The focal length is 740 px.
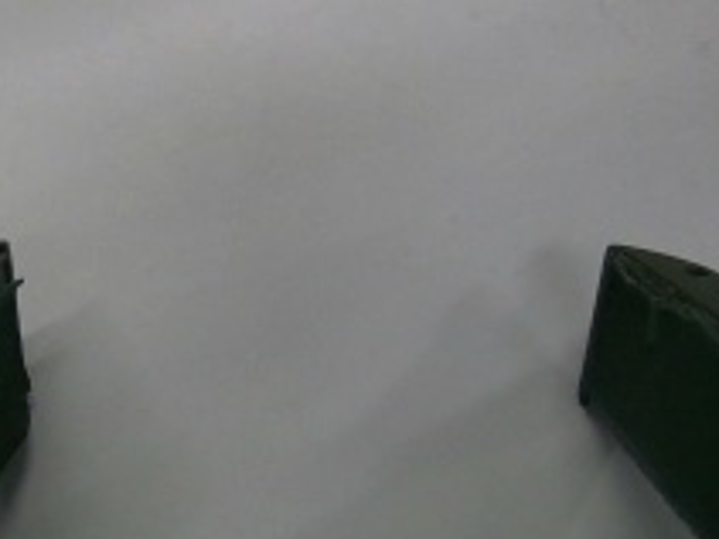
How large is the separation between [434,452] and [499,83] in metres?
0.070

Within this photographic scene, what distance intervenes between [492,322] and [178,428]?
0.163 feet

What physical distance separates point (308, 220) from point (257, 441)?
0.123 ft

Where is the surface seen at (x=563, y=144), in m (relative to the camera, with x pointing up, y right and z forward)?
(0.021, 0.035, 0.135)

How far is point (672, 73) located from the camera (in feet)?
0.480

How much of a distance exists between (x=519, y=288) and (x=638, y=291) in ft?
0.096

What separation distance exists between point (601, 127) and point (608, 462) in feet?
0.197

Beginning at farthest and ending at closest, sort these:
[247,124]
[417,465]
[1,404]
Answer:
[247,124]
[417,465]
[1,404]

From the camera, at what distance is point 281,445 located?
102 mm

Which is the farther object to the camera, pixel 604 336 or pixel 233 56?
pixel 233 56

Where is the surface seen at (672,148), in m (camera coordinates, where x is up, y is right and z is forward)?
(0.021, 0.054, 0.138)

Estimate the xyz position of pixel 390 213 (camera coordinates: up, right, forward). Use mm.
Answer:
(9, 5, 123)

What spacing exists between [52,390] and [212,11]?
78mm

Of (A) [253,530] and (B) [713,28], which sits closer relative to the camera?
(A) [253,530]

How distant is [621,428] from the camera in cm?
9.6

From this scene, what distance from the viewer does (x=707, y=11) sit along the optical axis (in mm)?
155

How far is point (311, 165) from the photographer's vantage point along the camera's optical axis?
0.126m

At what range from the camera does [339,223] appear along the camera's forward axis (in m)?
0.121

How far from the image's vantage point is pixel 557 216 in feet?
0.417

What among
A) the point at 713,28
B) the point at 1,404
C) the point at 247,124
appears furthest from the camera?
the point at 713,28

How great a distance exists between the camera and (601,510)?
10.5 centimetres

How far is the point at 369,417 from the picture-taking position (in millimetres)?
106

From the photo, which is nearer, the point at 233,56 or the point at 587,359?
the point at 587,359
